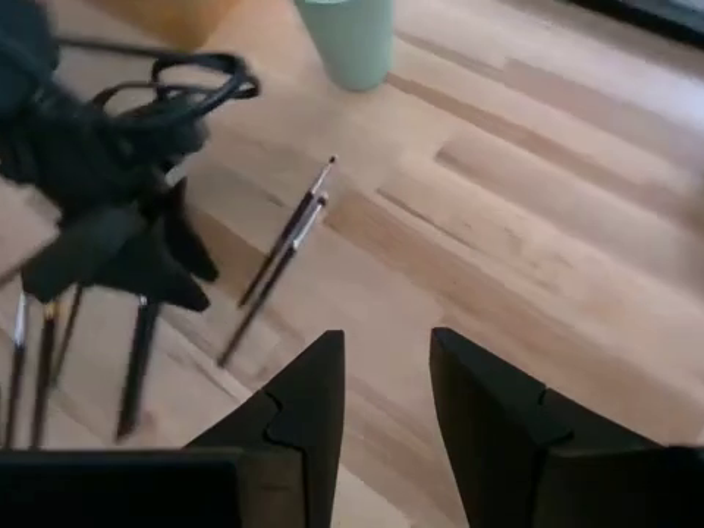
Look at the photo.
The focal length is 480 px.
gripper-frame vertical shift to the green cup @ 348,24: Up: 9.6 centimetres.
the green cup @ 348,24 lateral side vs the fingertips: Left.
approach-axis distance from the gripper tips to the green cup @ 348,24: 26.5 centimetres.
